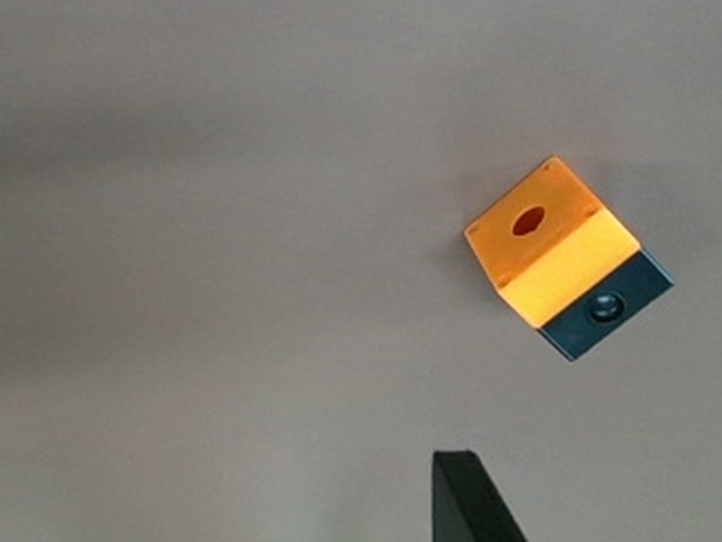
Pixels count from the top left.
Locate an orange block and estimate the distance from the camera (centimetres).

[554, 249], 44.4 centimeters

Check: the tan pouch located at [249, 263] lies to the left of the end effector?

I'd need a view that shows the tan pouch, and this one doesn't.

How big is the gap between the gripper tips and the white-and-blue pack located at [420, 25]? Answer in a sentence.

I don't see the white-and-blue pack anywhere in the frame.

